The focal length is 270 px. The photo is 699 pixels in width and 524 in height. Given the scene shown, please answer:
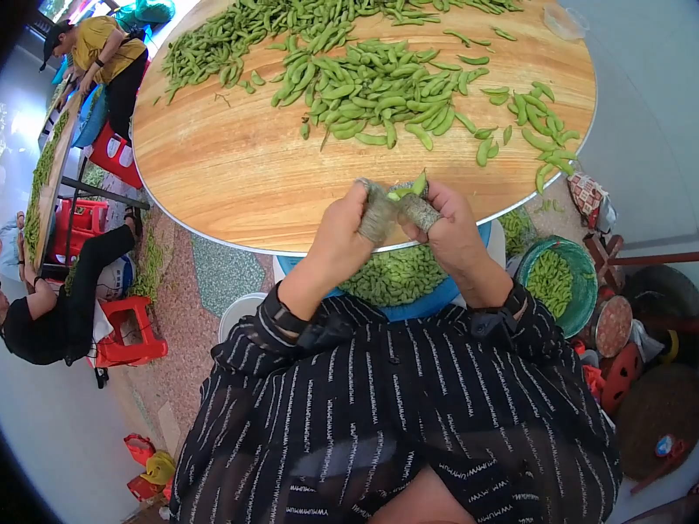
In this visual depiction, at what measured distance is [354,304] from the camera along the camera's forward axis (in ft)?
1.57

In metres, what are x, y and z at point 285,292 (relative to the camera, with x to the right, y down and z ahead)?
(-0.065, 0.032, 0.266)

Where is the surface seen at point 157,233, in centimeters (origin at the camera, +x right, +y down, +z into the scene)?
(-118.5, -16.0, 132.6)

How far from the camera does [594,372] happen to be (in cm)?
57.9

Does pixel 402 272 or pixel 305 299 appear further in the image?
pixel 402 272

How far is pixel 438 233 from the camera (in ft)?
0.75

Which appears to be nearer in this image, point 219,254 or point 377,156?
point 377,156

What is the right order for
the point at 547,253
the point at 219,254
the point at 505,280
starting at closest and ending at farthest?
the point at 505,280
the point at 547,253
the point at 219,254

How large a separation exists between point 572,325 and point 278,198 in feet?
3.01

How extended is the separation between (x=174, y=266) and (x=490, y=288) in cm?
152.5

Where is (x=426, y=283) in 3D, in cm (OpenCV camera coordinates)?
(15.0, 4.3, 50.8)

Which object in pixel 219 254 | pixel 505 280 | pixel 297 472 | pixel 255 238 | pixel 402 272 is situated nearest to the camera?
pixel 297 472

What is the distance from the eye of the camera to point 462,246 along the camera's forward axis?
22.7 cm

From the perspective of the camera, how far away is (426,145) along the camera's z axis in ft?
1.02

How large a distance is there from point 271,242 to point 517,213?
3.426ft

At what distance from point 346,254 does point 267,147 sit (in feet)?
0.76

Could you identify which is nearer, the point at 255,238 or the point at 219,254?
the point at 255,238

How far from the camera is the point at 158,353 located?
127.4cm

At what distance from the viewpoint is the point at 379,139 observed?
1.056ft

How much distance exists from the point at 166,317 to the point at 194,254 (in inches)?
17.61

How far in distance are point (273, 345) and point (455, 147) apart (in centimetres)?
33.5

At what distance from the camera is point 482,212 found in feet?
0.99

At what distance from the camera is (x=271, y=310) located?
0.28 m
